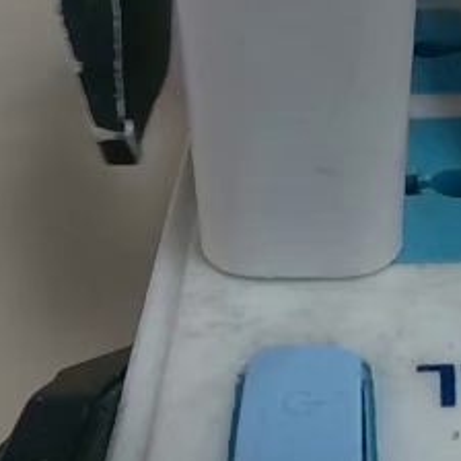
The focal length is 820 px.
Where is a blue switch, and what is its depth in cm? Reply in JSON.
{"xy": [303, 431], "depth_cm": 6.7}
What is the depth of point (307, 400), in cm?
6.9
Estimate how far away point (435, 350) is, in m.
0.078
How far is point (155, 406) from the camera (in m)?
0.073
